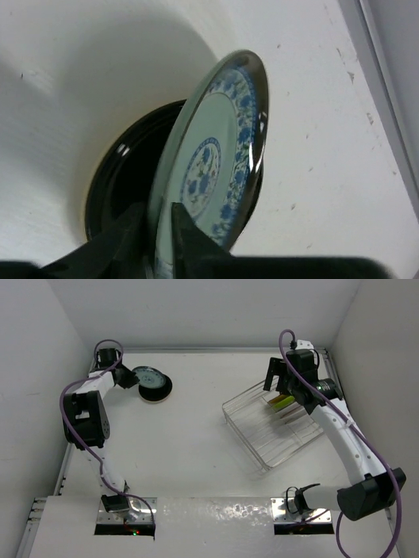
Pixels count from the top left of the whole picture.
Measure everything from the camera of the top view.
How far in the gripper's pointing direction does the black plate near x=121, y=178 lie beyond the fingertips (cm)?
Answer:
3.0 centimeters from the fingertips.
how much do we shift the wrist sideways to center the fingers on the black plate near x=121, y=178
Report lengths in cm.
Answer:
2.2 centimeters to the left or so.
